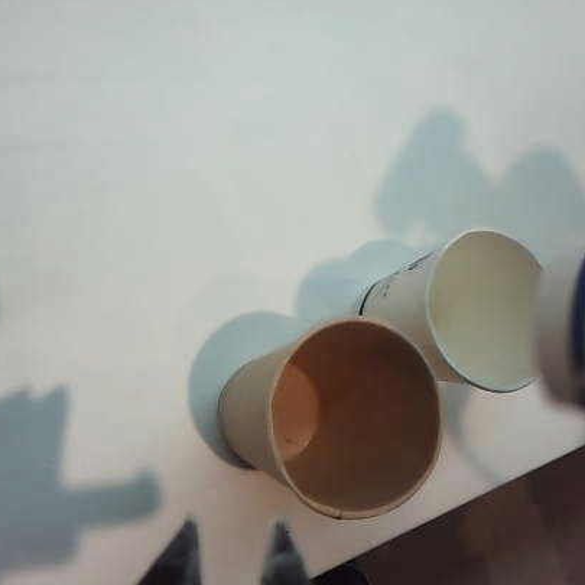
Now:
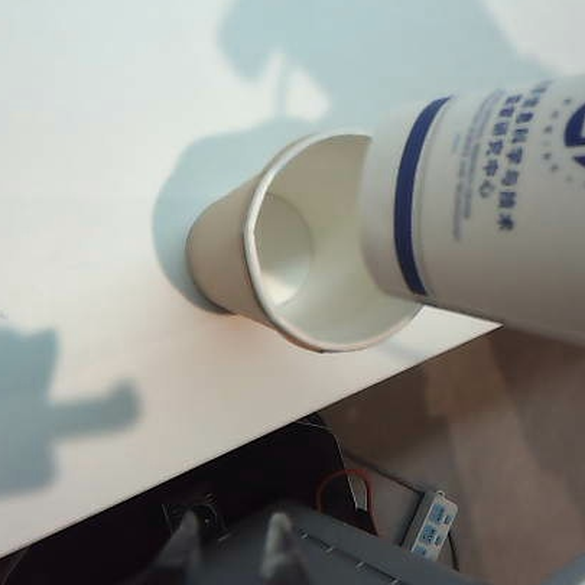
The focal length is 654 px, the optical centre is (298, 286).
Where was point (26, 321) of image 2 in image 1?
[72, 477]
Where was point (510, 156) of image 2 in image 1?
moved
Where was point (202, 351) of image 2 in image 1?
[232, 505]
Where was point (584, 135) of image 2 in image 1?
moved
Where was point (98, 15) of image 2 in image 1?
[152, 205]
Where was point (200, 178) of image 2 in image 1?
[234, 341]
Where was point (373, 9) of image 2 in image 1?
[390, 188]
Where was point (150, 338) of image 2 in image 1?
[184, 493]
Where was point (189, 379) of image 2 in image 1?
[219, 533]
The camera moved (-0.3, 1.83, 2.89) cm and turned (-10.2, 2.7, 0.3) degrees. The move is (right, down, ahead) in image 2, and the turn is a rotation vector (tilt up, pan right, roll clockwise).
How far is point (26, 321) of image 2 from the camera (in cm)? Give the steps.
Match in image 1: (72, 477)
Lens distortion: small
Without the rotation = (72, 477) rotated by (10.2, -2.7, -0.3) degrees = (46, 359)
Parallax in y = 359 - 321 = 38 px
Pixels from centre = 359 - 286 = 73 px
Depth = (focal length · move down - pixels from centre · move ahead) / parallax = (654 · 1.83 - 73 · 2.89) / 38 = (1196.82 - 210.97) / 38 = 985.85 / 38 = 25.9 cm
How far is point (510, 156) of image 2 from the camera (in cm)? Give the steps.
Match in image 1: it moved, so can't triangulate
Depth by eye ≈ 13.6 cm
